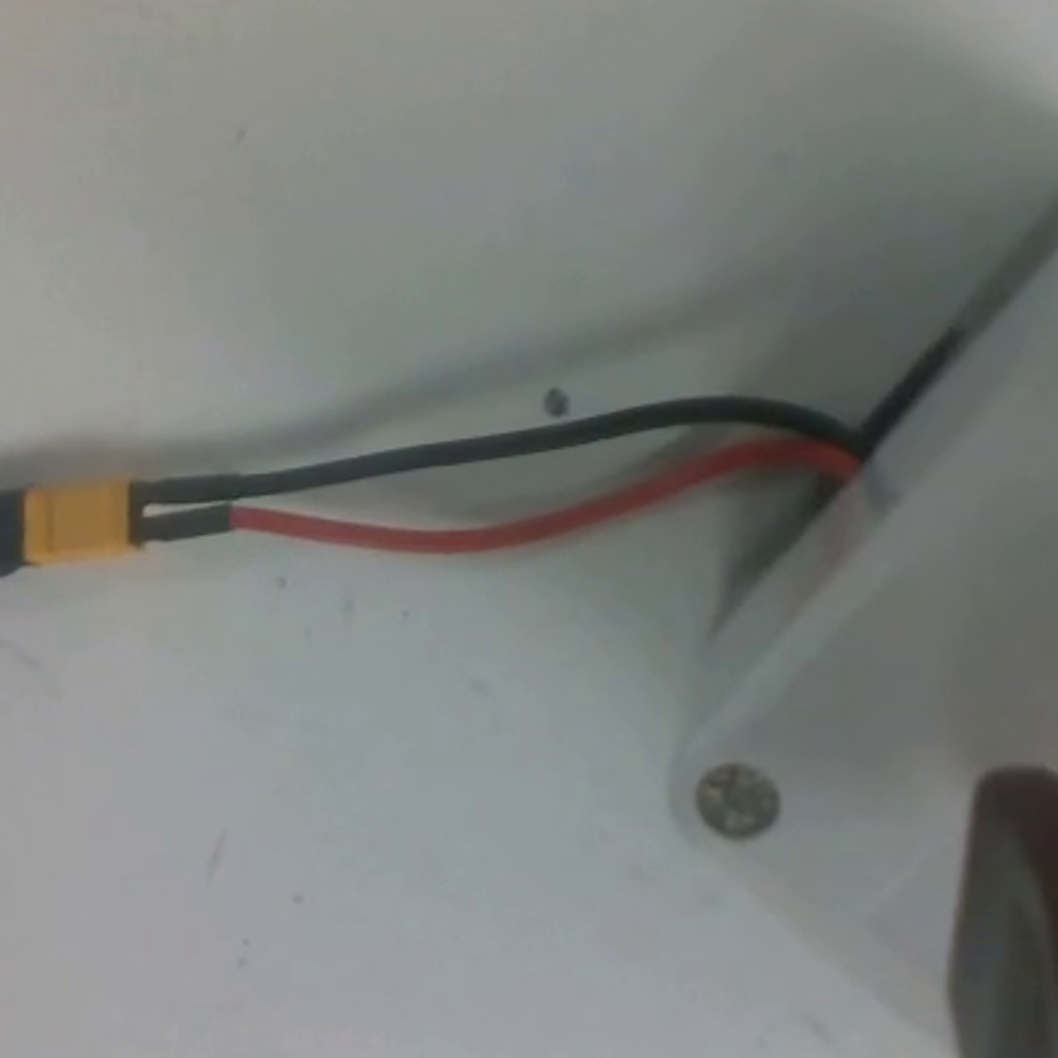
[request] Planning a pinch grasp on the yellow connector: how wide is it? Answer in centimeters. No need to be exact. Tell me briefly.
[reply] The true width of the yellow connector is 1 centimetre.
